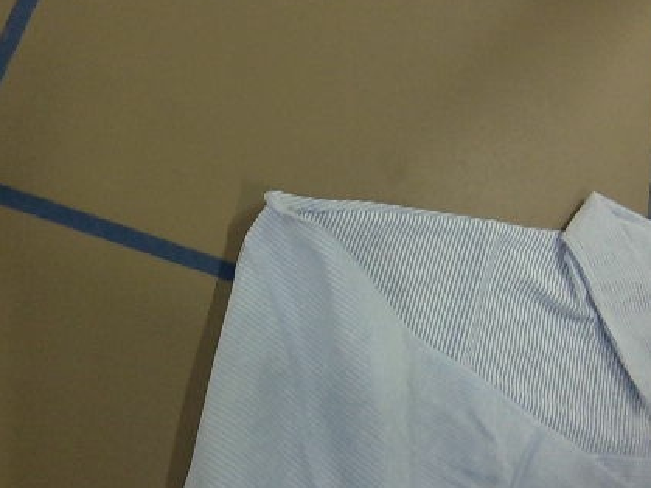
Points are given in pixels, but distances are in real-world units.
Tell me the distance between the spot at 160,474 and the spot at 457,33. Use a full sentence.
=> The 3D distance between the spot at 160,474 and the spot at 457,33 comes to 31.8 cm.
In this picture, how far from the camera is the spot at 160,474? Use a full sentence.
=> The camera is separated from the spot at 160,474 by 33.1 cm.
Distance of the spot at 311,84 from the lens? Use a full sentence.
=> From the lens, the spot at 311,84 is about 41.9 cm away.
The spot at 480,479 — depth? Use a full sentence.
=> The distance from the camera to the spot at 480,479 comes out to 36.6 cm.
